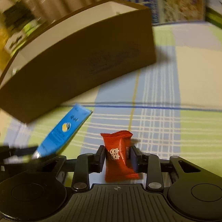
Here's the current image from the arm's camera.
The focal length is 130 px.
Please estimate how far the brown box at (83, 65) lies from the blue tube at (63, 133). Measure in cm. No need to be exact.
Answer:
12
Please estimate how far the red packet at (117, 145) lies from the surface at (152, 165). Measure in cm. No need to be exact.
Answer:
6
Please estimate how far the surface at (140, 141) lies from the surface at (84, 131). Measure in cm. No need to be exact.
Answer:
9
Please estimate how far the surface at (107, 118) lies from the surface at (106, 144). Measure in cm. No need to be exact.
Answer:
7
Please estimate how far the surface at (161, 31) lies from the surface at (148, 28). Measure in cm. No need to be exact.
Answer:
18
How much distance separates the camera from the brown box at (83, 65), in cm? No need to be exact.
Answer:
20
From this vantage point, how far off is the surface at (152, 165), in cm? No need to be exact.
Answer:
8
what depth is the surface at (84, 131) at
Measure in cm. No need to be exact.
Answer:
21
